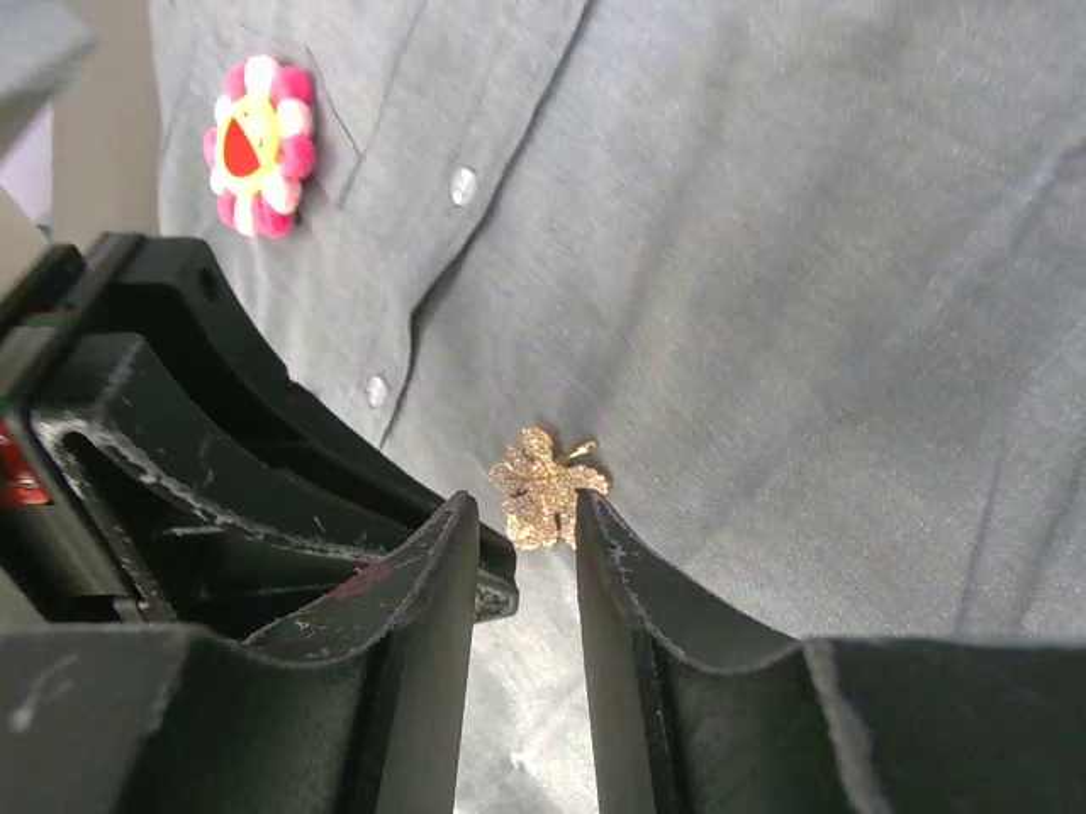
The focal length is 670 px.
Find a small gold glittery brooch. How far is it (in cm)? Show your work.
Pixel: (537, 482)
Edge pixels: (533, 428), (569, 545)
Apparent size = √((569 − 533)² + (545 − 428)²) = 122 px
Actual size ≈ 3.7 cm
Depth = focal length × actual size ÷ apparent size = 670 × 3.7 ÷ 122 = 20.3 cm
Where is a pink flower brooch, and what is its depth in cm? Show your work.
Pixel: (258, 144)
Edge pixels: (259, 56), (259, 233)
Apparent size = 233 − 56 = 177 px
Actual size ≈ 6.9 cm
Depth = focal length × actual size ÷ apparent size = 670 × 6.9 ÷ 177 = 26.1 cm
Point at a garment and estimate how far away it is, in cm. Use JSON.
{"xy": [755, 245], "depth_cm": 15.6}
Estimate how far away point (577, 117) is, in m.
0.184
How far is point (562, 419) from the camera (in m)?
0.201
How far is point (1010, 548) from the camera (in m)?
0.125
